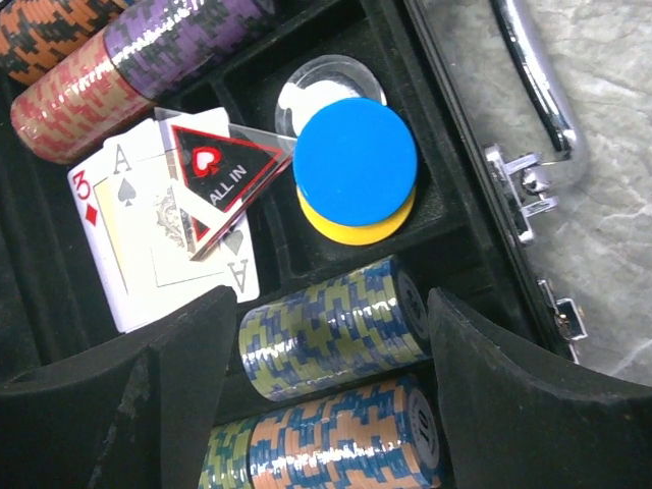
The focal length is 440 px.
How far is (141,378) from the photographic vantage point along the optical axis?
0.09 meters

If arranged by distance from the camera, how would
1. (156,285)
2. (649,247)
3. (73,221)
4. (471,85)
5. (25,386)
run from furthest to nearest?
(73,221) > (156,285) > (471,85) > (649,247) > (25,386)

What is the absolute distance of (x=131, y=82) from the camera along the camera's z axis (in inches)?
7.65

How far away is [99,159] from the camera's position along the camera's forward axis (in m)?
0.22

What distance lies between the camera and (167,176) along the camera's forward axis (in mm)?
203

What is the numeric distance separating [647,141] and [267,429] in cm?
17.9

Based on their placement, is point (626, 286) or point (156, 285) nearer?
point (626, 286)

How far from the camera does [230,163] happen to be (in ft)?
0.64

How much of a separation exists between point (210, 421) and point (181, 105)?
5.56 inches

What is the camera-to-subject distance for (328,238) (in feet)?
0.63

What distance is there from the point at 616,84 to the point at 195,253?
0.18 meters

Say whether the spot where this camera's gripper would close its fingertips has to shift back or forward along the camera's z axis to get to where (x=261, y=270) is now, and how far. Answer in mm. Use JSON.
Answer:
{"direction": "forward", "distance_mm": 46}

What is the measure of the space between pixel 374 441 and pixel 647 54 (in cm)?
16.7

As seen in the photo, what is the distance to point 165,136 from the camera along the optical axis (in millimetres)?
203

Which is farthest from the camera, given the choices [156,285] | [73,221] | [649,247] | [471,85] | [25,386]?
[73,221]

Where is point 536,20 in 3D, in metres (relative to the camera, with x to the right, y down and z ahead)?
(0.081, -0.086, 0.165)

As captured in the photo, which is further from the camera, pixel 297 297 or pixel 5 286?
pixel 5 286

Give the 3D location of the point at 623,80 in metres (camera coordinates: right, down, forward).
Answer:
(0.108, -0.059, 0.154)

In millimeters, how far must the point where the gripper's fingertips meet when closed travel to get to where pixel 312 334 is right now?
18

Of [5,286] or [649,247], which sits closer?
[649,247]

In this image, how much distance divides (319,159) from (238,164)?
0.04 metres

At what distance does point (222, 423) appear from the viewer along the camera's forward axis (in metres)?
0.21

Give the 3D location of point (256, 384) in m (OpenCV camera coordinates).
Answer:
(-0.026, 0.053, 0.169)

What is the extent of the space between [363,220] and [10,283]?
184mm

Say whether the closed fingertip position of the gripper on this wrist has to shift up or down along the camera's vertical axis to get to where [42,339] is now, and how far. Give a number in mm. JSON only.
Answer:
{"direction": "down", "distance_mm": 29}

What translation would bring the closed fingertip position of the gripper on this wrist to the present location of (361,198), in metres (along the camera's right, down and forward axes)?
(0.013, -0.036, 0.023)

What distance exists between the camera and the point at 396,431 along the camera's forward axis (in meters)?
0.15
